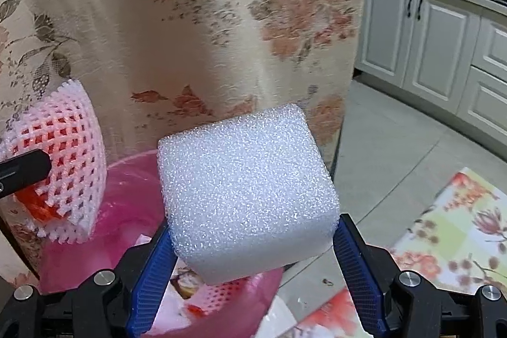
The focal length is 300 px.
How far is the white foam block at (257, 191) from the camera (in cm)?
11.9
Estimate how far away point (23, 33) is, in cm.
19.8
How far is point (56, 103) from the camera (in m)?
0.167
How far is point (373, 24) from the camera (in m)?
1.596
